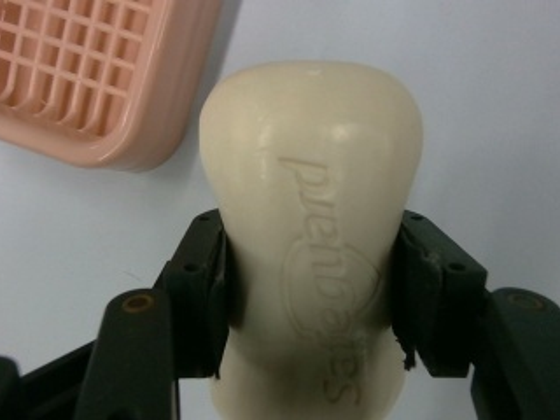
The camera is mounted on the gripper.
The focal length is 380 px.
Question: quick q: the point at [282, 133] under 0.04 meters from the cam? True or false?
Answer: False.

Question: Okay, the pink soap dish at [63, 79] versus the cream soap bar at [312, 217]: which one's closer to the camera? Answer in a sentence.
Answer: Between the pink soap dish at [63, 79] and the cream soap bar at [312, 217], the one that comes first in depth is the cream soap bar.

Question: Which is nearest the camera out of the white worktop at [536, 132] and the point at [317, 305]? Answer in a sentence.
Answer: Of the white worktop at [536, 132] and the point at [317, 305], the one in front from the camera's view is the point at [317, 305].

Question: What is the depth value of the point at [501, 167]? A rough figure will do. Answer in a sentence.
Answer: The range from the camera to the point at [501, 167] is 0.14 meters.

